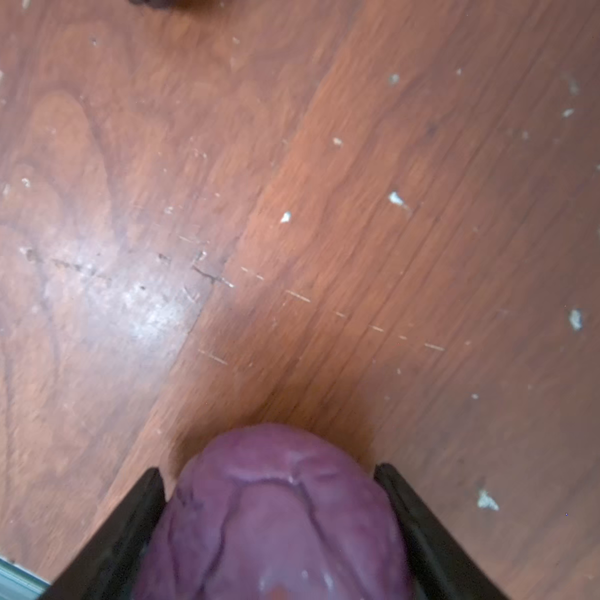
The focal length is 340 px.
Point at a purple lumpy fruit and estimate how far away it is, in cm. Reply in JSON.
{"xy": [279, 523], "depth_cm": 6.4}
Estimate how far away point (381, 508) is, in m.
0.071
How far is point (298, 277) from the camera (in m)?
0.090
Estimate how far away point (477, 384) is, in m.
0.094
